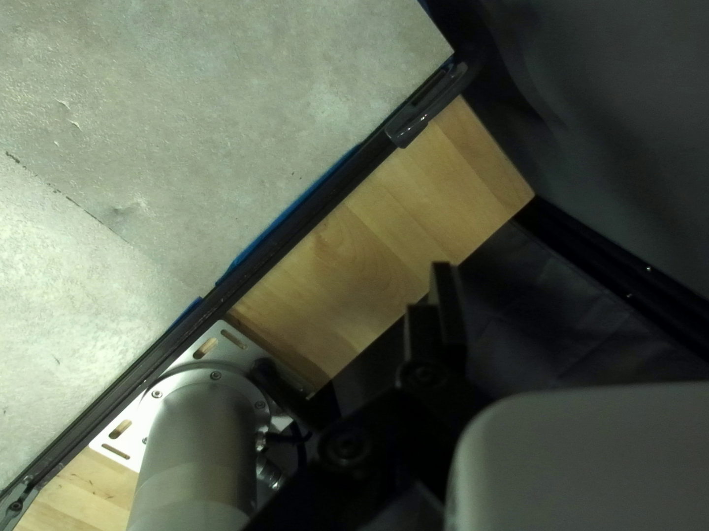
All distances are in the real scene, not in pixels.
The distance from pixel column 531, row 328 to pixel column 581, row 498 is six hundred thirty-seven millimetres.
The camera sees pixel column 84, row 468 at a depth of five hundred thirty-five millimetres.
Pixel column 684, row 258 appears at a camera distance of five hundred four millimetres.
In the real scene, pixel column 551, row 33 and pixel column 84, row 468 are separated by five hundred ninety-five millimetres, point to point.
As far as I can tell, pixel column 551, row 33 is four hundred thirty-three millimetres from the camera.
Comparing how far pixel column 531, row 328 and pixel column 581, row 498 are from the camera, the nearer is pixel column 581, row 498.
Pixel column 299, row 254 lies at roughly four hundred eighty-six millimetres from the camera.
